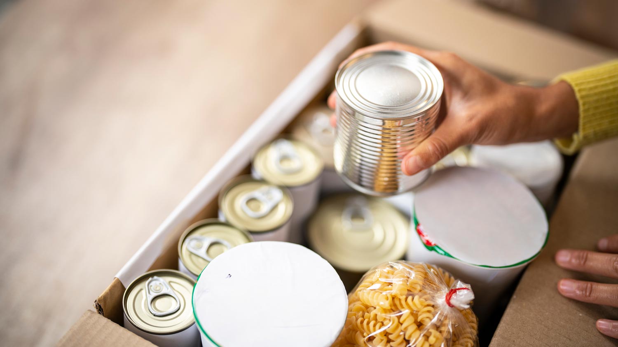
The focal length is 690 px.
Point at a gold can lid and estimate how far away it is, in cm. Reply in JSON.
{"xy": [358, 232], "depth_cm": 55.2}
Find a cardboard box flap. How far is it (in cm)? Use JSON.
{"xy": [239, 148], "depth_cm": 53.3}
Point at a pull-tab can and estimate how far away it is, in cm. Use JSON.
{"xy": [291, 176], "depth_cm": 53.2}
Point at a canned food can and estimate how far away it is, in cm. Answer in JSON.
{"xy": [478, 230], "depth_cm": 46.1}
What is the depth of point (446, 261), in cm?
45.6
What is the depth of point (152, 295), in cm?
43.1
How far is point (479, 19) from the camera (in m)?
0.661
